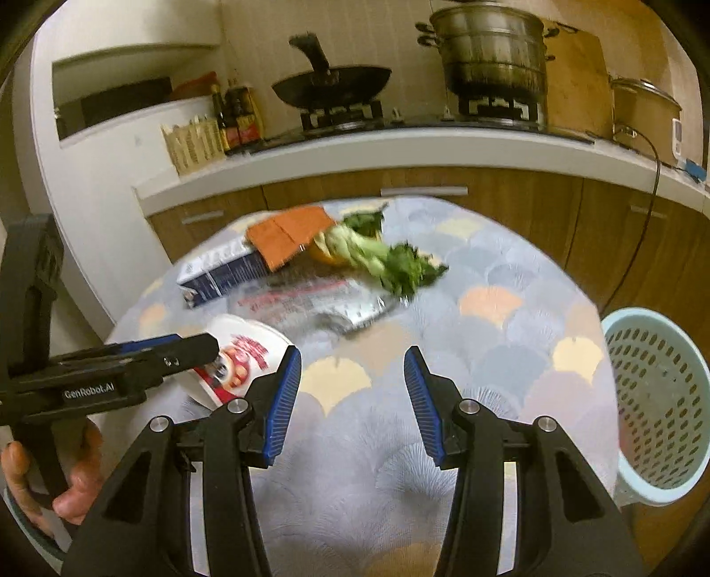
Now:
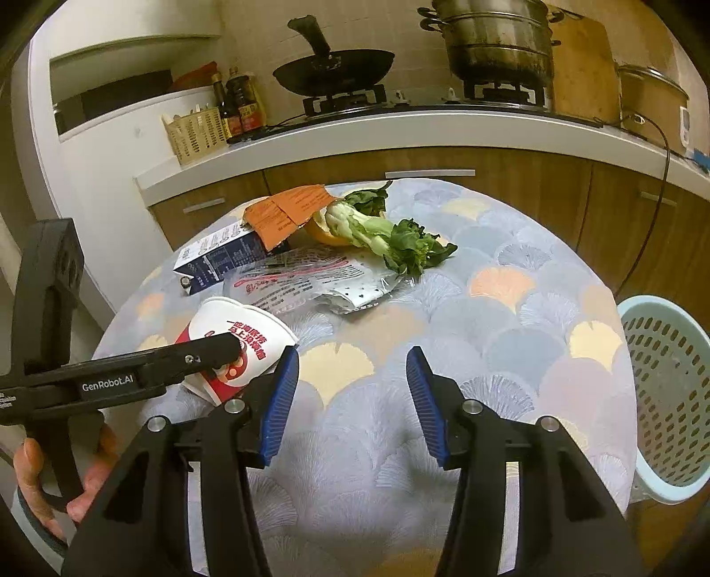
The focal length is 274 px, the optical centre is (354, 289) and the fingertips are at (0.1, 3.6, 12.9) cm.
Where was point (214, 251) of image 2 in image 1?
[217, 268]
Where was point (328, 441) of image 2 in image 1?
[328, 447]
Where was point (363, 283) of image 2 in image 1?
[361, 302]
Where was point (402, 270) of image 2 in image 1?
[396, 290]
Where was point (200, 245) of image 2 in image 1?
[203, 261]
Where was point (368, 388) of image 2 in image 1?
[366, 399]
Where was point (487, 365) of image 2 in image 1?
[475, 379]
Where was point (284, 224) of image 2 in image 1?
[286, 244]
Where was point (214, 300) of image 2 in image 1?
[220, 317]
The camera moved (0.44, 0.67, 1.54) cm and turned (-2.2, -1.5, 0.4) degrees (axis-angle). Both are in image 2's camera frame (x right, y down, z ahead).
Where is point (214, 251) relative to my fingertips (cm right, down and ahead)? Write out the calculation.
Match in image 1: (217, 268)
Lens distortion: too large to triangulate
Depth ≈ 26.1 cm
Right of the camera ≈ -14.9 cm
Down from the camera ≈ -4.0 cm
From the fingertips = (right, down, depth) - fingertips = (-14.9, -4.0, 26.1) - (0.1, 3.6, 12.9) = (-15.0, -7.6, 13.2) cm
If I closed now, would that point be between the fingertips? no
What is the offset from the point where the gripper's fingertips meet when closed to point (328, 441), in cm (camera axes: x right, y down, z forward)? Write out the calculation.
Match in image 1: (328, 447)
Lens distortion: too large to triangulate
Depth ≈ 14.0 cm
Right of the camera ≈ -1.5 cm
Down from the camera ≈ 8.8 cm
From the fingertips = (right, down, depth) - fingertips = (-1.5, 8.8, 14.0) - (0.1, 3.6, 12.9) = (-1.6, 5.2, 1.1) cm
If I closed now, would that point be between the fingertips? no
